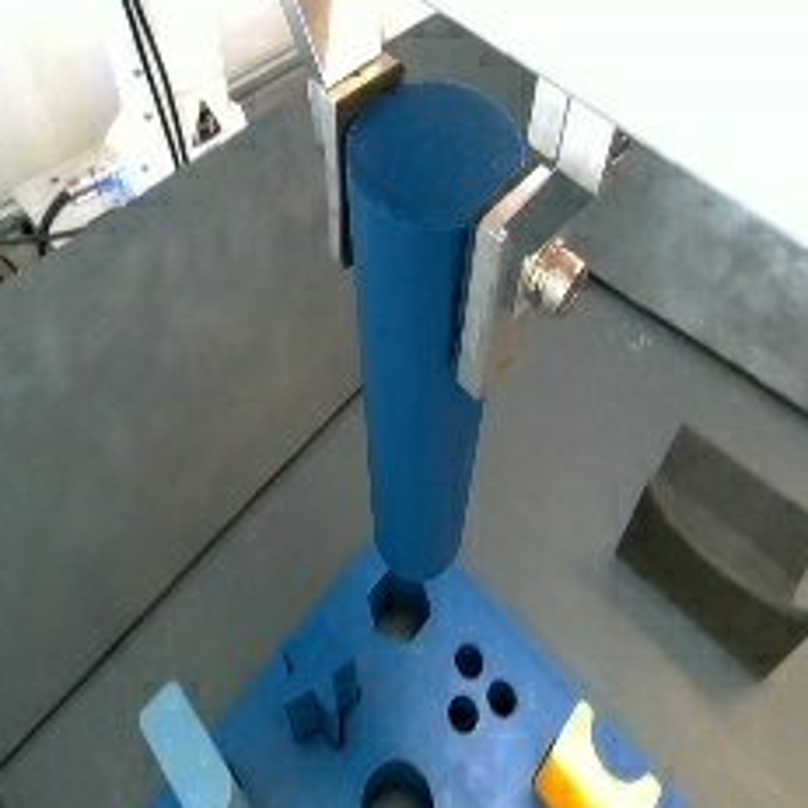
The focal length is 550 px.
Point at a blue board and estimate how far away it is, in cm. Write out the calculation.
Location: (414, 704)
Edge pixels: (239, 697), (582, 697)
Span in the image = 582 - 239 = 343 px
Actual span ≈ 21.8 cm
Distance = focal length * actual span / span in the image = 550 * 21.8 / 343 = 35.0 cm
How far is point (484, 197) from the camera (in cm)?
12.3
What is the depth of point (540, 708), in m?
0.343
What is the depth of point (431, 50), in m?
0.591
